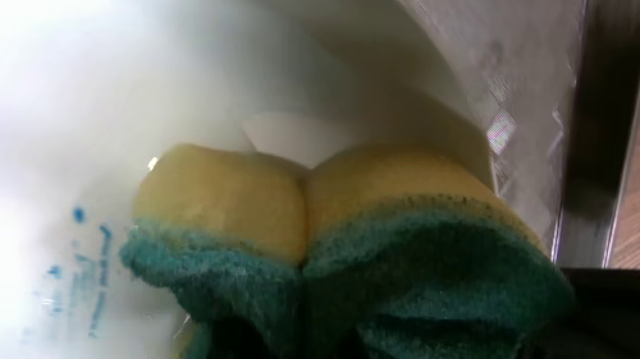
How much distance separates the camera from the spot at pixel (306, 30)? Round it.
0.09 metres
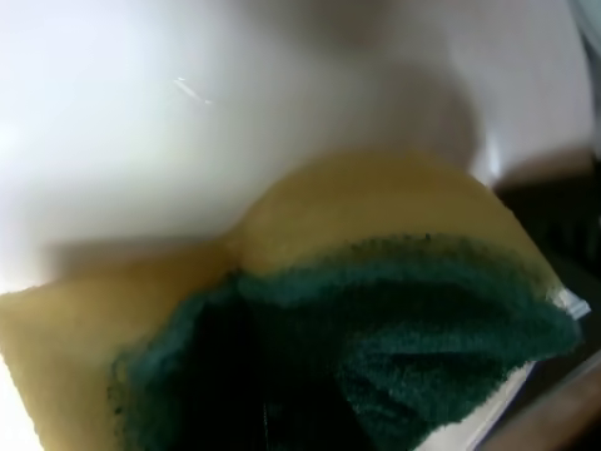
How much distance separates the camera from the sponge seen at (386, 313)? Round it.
0.09 metres
